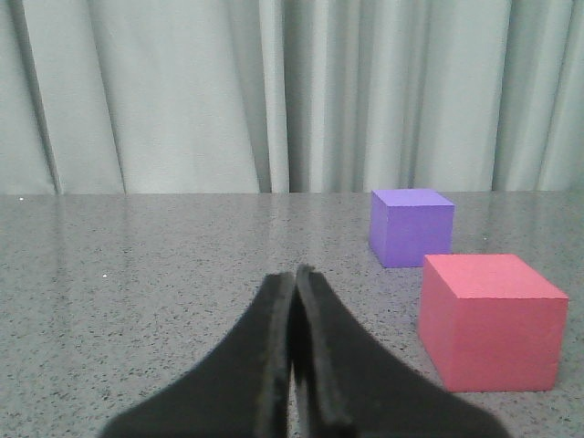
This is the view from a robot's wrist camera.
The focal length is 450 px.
**Where along the depth axis is the surface at (314, 258), counting from the camera, in centimeters? A rough figure will do.**
43

**What depth would a depth sensor at the camera report for the surface at (349, 343), in centimeters? A rough figure will do.**
8

**The surface at (476, 325) vs the surface at (10, 135): is the first one nearer the camera? Write 1 for yes and 0 for no.**
1

**camera distance: the surface at (202, 333) less than the surface at (513, 316)? Write 1 for yes and 0 for no.**
0

